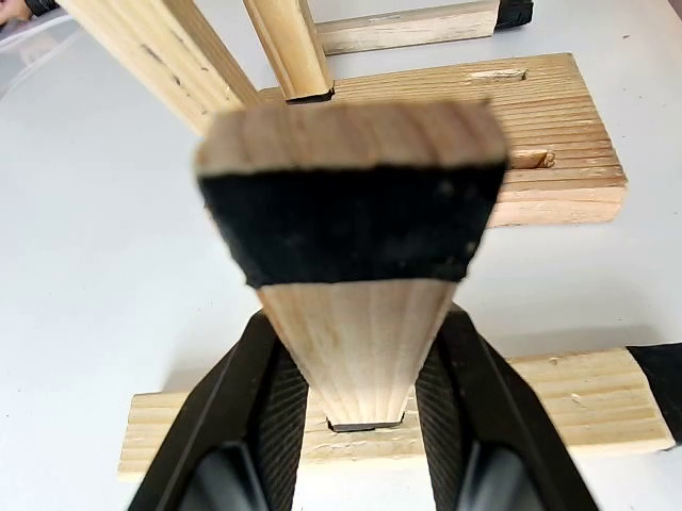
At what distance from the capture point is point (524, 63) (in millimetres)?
214

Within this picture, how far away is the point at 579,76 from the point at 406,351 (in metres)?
0.234

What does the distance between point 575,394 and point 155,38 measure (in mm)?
205

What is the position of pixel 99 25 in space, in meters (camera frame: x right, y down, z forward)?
(-0.087, -0.087, 0.110)

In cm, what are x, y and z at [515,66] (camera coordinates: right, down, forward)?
(11.0, -13.9, 21.4)

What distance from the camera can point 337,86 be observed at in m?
0.247

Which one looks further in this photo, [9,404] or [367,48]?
[367,48]

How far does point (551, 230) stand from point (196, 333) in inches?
7.79

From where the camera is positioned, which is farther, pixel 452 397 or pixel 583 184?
pixel 583 184

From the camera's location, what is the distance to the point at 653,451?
11.4cm

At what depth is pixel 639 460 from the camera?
4.50 inches

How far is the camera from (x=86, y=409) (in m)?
0.161

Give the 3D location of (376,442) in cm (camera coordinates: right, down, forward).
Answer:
(1.0, 5.9, 11.5)

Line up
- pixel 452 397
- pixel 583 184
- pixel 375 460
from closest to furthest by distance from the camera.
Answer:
pixel 452 397 < pixel 375 460 < pixel 583 184

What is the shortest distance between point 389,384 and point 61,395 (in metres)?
0.189

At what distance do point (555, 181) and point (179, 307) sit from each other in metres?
0.213

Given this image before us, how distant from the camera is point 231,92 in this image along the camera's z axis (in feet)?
0.460

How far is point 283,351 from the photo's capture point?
68mm

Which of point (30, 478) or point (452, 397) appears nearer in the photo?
point (452, 397)

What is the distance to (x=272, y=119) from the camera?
0.113 feet

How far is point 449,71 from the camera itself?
229 millimetres

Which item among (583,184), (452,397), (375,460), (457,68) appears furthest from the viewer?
(457,68)

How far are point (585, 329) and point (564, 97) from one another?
14.2 cm
